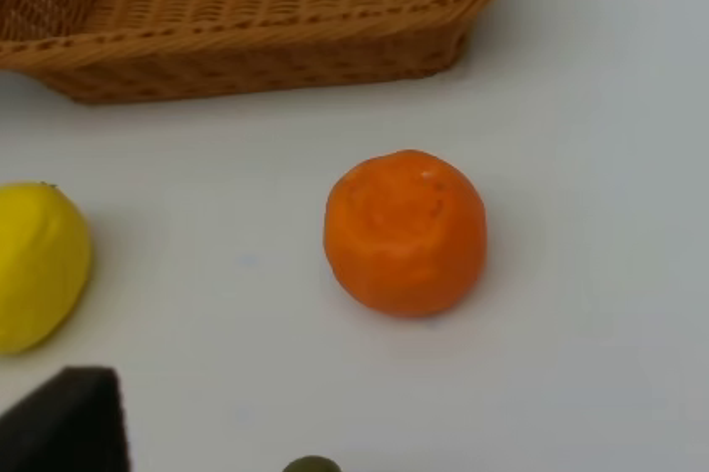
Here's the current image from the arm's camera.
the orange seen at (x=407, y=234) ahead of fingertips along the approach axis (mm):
273
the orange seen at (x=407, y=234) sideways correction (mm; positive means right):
-20
